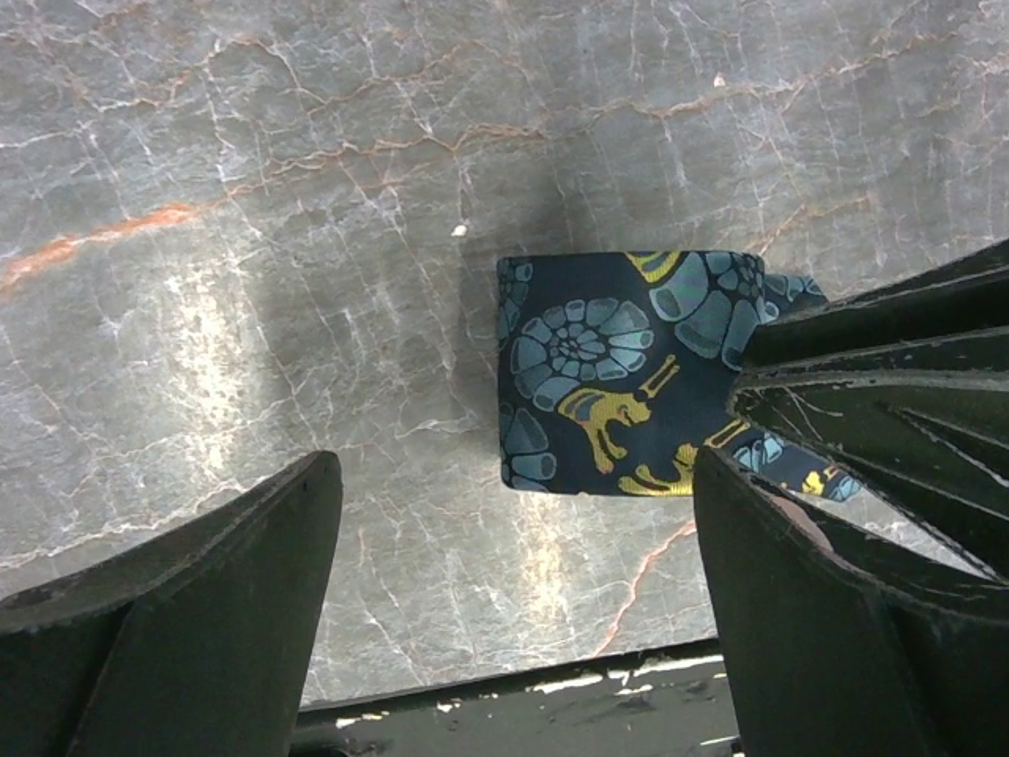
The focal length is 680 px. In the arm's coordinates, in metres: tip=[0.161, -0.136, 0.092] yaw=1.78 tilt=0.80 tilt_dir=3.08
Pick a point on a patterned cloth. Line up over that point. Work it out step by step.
Patterned cloth: at (626, 324)
Going straight down, the gripper lands at: (450, 406)
Gap right in the image ~ 0.038 m
Gap up in the image ~ 0.030 m
Image right, in the arm's axes = (cos(yaw), sin(yaw)) = (cos(1.78), sin(1.78)) = (-0.208, 0.978)
Image up, in the arm's axes = (-sin(yaw), cos(yaw)) = (-0.978, -0.208)
Move = gap right * image right + gap up * image up = 0.038 * (-0.208, 0.978) + 0.030 * (-0.978, -0.208) = (-0.037, 0.031) m
Goal = tip + move = (0.161, -0.136) + (-0.037, 0.031) = (0.124, -0.105) m
Length of the move = sqrt((-0.037)**2 + 0.031**2) = 0.048 m
Lined up before the move (within 0.02 m)? 0.048 >= 0.02, so no
